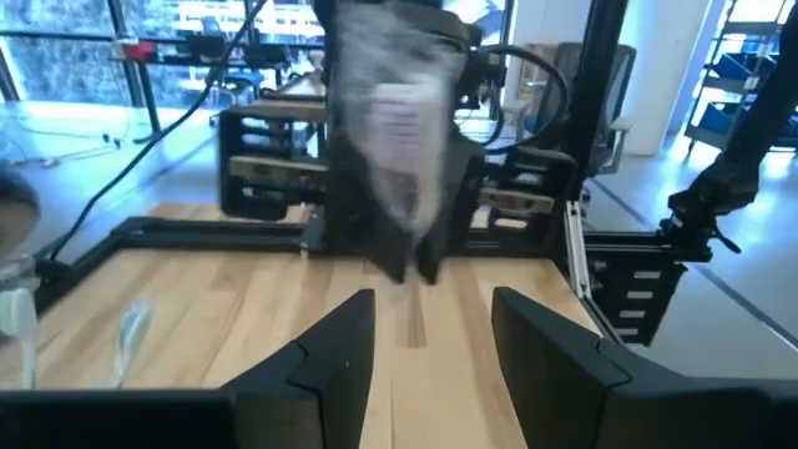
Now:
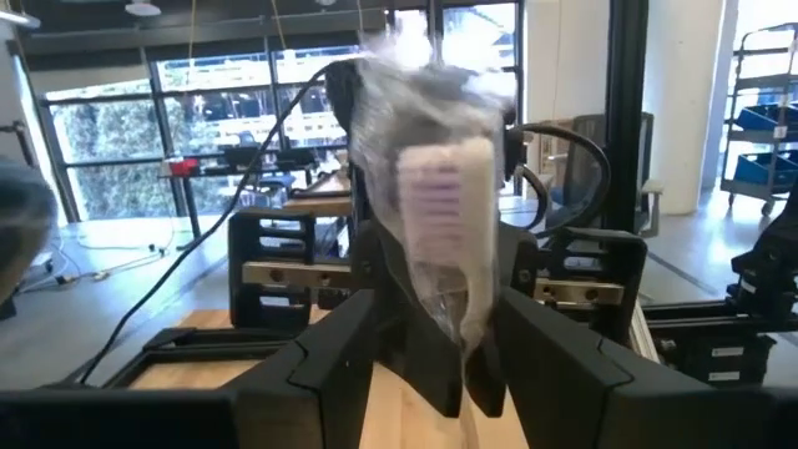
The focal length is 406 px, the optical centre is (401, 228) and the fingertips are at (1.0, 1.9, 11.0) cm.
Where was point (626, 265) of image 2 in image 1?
[560, 181]
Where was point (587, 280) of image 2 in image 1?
[526, 191]
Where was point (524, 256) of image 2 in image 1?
[473, 168]
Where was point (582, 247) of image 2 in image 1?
[528, 164]
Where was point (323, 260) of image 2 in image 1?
[301, 158]
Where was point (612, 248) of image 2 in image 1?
[552, 167]
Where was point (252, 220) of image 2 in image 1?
[237, 117]
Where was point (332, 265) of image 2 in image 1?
[309, 164]
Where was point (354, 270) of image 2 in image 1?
[331, 170]
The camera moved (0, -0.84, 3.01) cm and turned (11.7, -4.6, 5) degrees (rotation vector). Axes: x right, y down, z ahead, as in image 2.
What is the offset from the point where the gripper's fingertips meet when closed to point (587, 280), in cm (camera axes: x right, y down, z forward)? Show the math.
Match in image 1: (526, 191)
Lens distortion: small
With the camera's turn undone = (526, 191) rotated by (-11.7, 4.6, -5) degrees = (562, 262)
Parallax in x = 562 − 587 = -25 px
Pixels from centre = 562 − 401 = 161 px
Depth = (focal length × move right − pixels from centre × move ahead) / parallax = (406 × 0 − 161 × 3.01) / (-25) = (0 − 484.61) / (-25) = -484.61 / (-25) = 19.4 cm
Right of the camera = (x − centre x) × depth / focal length = (587 − 401) × 19.4 / 406 = 8.9 cm
Down from the camera = (y − centre y) × depth / focal length = (280 − 228) × 19.4 / 406 = 2.5 cm
Offset = (right, down, depth) − fingertips = (8.9, 2.5, 19.4) − (1.0, 1.9, 11.0) = (7.9, 0.6, 8.4) cm
If I closed now, would that point be between the fingertips? no
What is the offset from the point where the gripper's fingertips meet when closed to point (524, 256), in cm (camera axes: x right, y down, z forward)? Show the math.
Match in image 1: (473, 168)
Lens distortion: small
With the camera's turn undone = (473, 168) rotated by (-11.7, 4.6, -5) degrees = (504, 243)
Parallax in x = 504 − 524 = -20 px
Pixels from centre = 504 − 401 = 103 px
Depth = (focal length × move right − pixels from centre × move ahead) / parallax = (406 × 0 − 103 × 3.01) / (-20) = (0 − 310.03) / (-20) = -310.03 / (-20) = 15.5 cm
Right of the camera = (x − centre x) × depth / focal length = (524 − 401) × 15.5 / 406 = 4.7 cm
Down from the camera = (y − centre y) × depth / focal length = (256 − 228) × 15.5 / 406 = 1.1 cm
Offset = (right, down, depth) − fingertips = (4.7, 1.1, 15.5) − (1.0, 1.9, 11.0) = (3.7, -0.8, 4.5) cm
If I closed now, would that point be between the fingertips? no
